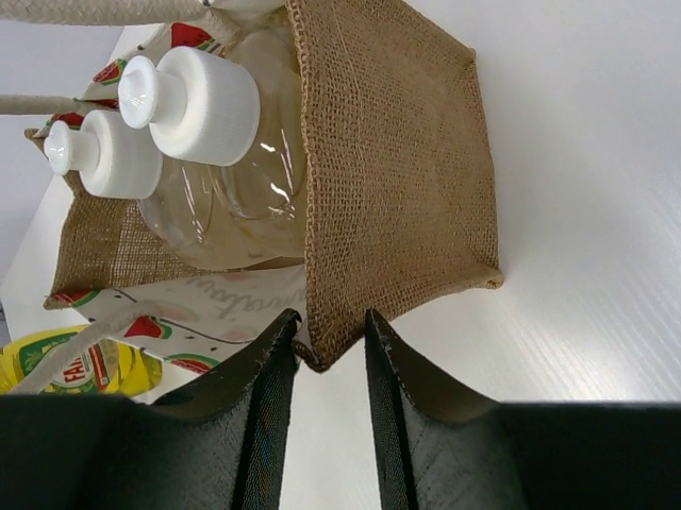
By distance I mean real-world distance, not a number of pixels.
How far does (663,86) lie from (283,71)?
180mm

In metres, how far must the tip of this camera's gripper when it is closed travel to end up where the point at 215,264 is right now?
0.06

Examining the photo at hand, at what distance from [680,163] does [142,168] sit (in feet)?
0.75

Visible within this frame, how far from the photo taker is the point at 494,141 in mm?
237

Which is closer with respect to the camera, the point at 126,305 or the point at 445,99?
the point at 445,99

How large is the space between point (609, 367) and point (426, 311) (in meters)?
0.10

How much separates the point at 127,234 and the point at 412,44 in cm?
19.8

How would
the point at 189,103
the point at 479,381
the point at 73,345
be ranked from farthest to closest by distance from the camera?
the point at 479,381 → the point at 73,345 → the point at 189,103

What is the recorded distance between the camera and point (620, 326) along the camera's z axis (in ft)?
0.67

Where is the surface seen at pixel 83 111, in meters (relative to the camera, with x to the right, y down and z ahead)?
(-0.133, -0.077, 0.214)

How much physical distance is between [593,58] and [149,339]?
26.3 centimetres

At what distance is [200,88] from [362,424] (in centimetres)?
25.9

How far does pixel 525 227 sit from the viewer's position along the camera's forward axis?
0.23m

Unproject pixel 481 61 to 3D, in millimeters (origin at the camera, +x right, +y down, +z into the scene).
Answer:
(82, -115, 240)

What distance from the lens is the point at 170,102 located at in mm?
100

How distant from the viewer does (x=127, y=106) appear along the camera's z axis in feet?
0.33

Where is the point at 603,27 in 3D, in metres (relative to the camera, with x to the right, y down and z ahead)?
(0.130, -0.115, 0.204)

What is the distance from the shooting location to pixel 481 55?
23.9cm

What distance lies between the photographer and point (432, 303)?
263 mm

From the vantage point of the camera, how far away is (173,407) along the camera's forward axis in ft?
0.22

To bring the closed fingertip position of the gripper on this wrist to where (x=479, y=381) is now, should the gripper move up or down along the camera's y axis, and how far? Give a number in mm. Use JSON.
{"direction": "down", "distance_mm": 53}

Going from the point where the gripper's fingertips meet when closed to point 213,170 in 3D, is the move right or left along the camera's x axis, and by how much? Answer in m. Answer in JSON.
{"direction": "left", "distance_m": 0.038}

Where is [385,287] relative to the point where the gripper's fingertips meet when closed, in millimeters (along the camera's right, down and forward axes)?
(20, -10, 3)

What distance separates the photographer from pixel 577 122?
212 mm

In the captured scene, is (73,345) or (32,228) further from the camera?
(32,228)

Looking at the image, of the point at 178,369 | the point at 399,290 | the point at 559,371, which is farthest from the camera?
the point at 178,369

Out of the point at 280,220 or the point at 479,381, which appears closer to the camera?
the point at 280,220
